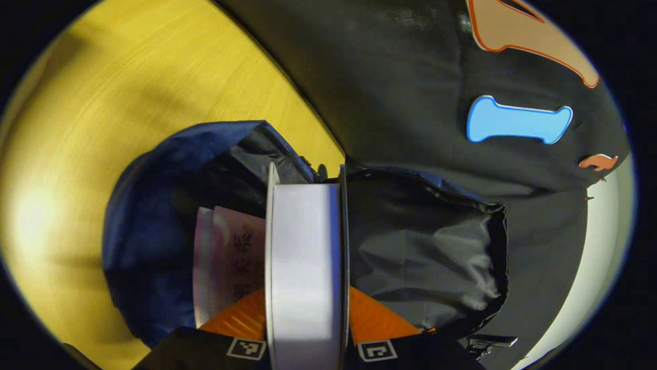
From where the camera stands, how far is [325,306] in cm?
8.9

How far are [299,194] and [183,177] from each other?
11.5 centimetres

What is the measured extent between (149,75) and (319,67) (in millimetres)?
260

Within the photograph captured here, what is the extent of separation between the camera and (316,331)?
0.269 ft

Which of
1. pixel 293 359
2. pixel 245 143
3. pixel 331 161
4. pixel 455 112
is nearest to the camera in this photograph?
pixel 293 359

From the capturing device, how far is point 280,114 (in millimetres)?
350

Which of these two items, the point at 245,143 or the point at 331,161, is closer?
the point at 245,143

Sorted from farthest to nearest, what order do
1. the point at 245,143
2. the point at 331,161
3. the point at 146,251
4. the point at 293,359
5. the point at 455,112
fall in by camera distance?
the point at 331,161, the point at 455,112, the point at 245,143, the point at 146,251, the point at 293,359

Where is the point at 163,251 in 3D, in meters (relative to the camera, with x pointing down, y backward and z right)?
(0.060, -0.132, -0.135)

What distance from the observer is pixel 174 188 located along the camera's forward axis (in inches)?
5.81

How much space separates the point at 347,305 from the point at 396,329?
0.030 meters

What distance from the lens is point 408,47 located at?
0.239 metres

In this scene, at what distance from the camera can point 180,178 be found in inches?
5.93

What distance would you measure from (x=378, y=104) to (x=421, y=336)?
1.327 ft

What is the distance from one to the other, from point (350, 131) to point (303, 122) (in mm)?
123

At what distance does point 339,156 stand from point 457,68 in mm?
406

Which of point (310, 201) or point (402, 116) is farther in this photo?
point (402, 116)

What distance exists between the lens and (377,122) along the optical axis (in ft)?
1.435

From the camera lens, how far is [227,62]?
0.228 meters

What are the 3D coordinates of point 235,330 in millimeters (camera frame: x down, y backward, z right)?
(77, -73, -42)

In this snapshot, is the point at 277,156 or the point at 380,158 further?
the point at 380,158

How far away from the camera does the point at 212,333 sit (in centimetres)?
6.1

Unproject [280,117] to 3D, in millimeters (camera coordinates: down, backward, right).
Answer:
(-132, -350, -81)
